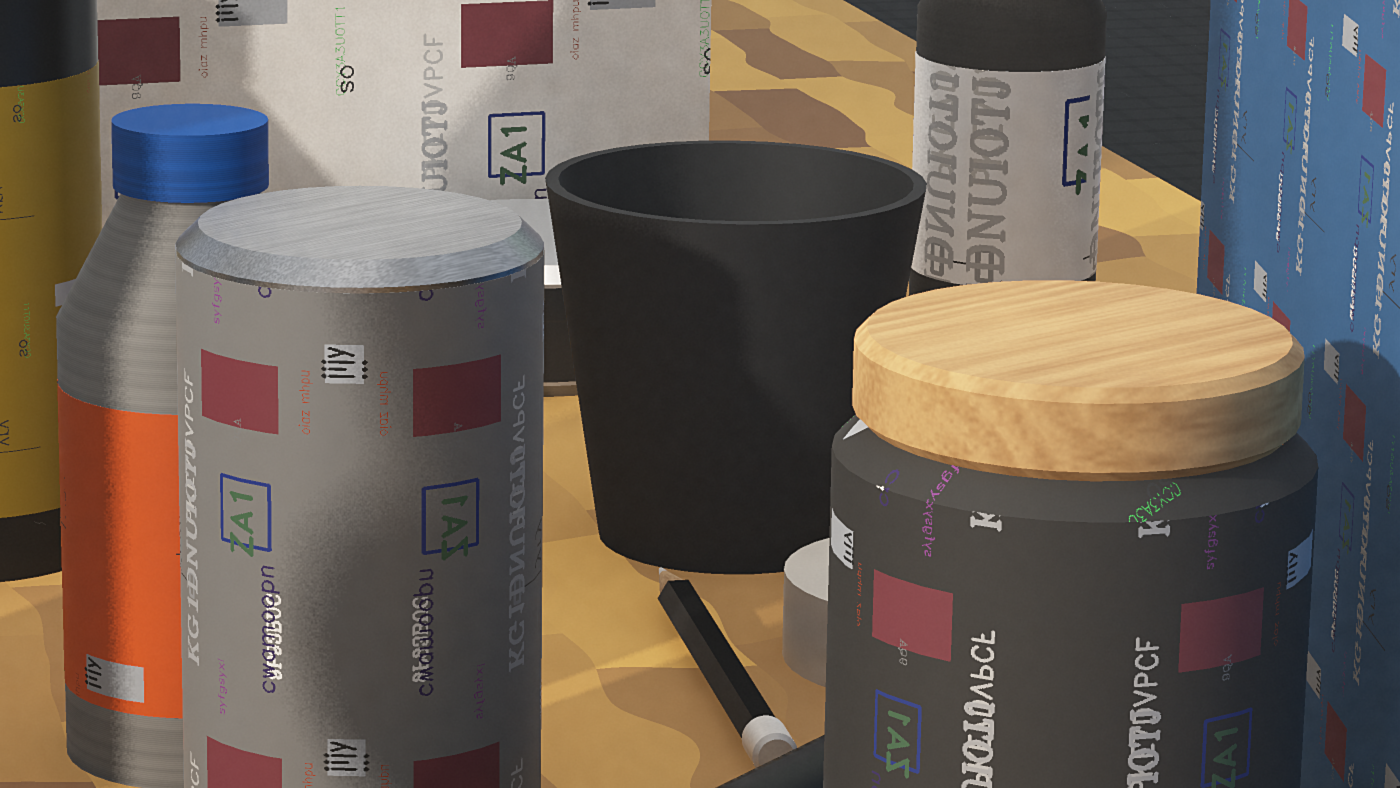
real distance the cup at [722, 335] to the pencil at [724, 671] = 3.8 inches.
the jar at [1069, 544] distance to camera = 26.1 inches.
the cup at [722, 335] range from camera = 37.5 inches.
